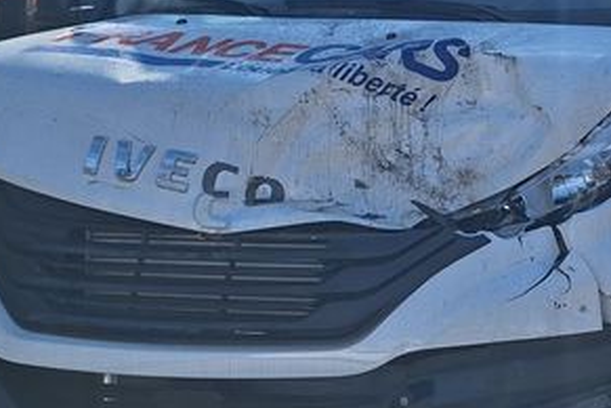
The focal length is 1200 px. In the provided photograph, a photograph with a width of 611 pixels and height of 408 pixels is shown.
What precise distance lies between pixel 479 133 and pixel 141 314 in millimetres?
936

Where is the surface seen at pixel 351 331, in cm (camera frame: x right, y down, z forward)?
(11, 29, 279)

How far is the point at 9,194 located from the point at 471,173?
124 centimetres

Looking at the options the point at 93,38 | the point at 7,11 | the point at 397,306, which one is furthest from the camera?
the point at 7,11

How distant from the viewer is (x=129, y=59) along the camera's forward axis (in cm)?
344

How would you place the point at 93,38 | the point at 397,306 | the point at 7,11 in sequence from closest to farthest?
1. the point at 397,306
2. the point at 93,38
3. the point at 7,11

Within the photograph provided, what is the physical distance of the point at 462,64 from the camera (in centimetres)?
309

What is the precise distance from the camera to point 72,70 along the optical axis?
3.41 meters

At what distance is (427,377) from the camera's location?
276 cm

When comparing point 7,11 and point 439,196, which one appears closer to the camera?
point 439,196

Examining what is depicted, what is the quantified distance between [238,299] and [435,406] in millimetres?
536

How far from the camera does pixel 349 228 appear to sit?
2.86 metres

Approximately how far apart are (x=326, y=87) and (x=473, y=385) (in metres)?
0.85

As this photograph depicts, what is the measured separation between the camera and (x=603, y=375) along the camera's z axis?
9.20 feet

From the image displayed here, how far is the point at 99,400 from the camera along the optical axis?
9.93ft

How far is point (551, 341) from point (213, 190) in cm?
89

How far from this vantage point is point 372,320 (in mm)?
2775

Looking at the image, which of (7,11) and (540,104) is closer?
(540,104)

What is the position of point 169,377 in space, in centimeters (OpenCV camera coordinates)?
(-32, 41, 290)

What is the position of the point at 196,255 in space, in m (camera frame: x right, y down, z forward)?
(-0.26, 0.12, 2.95)

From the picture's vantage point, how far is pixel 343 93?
3044 millimetres

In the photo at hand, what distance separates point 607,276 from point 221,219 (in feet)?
3.08
